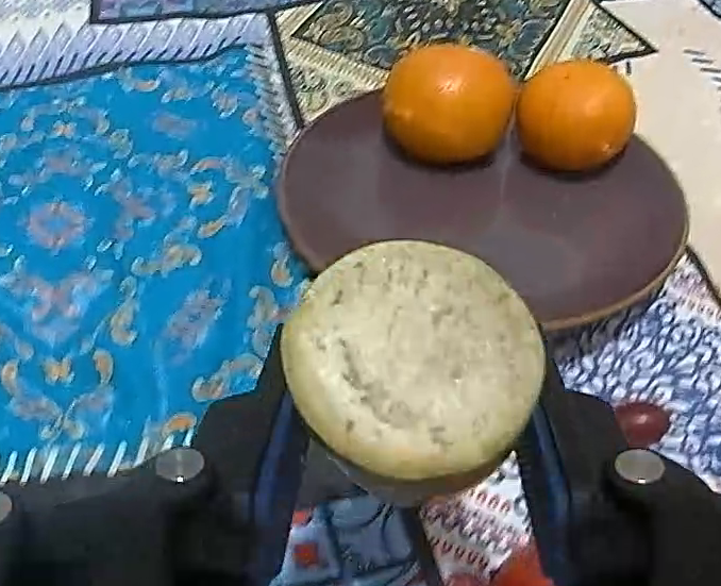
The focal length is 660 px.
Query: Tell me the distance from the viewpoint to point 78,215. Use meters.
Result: 0.302
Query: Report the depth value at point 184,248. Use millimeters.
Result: 292
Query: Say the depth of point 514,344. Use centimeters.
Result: 9.9
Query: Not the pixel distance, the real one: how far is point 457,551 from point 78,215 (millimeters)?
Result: 230
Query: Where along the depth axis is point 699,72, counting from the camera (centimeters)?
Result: 36.6
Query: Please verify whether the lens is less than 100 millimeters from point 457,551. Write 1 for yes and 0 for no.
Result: 0
